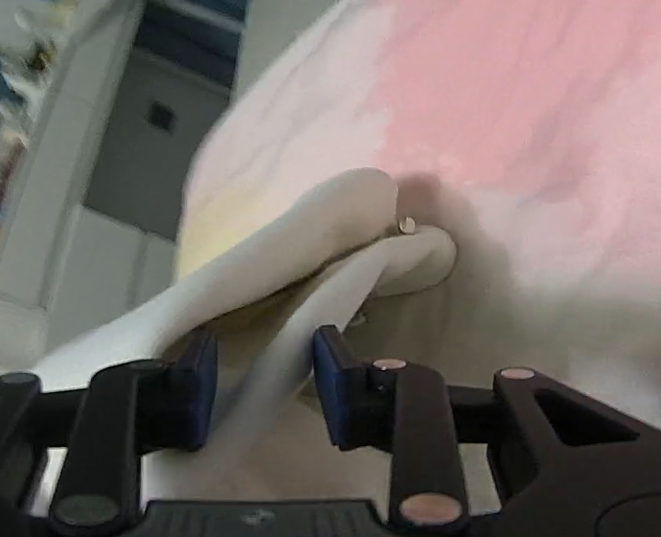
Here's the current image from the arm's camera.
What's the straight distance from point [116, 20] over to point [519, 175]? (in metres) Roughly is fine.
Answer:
1.49
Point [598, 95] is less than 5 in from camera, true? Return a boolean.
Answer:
False
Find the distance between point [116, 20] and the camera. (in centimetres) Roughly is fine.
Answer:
144
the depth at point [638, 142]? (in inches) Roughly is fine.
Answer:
9
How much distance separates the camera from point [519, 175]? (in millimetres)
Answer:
277
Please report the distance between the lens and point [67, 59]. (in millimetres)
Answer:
1323
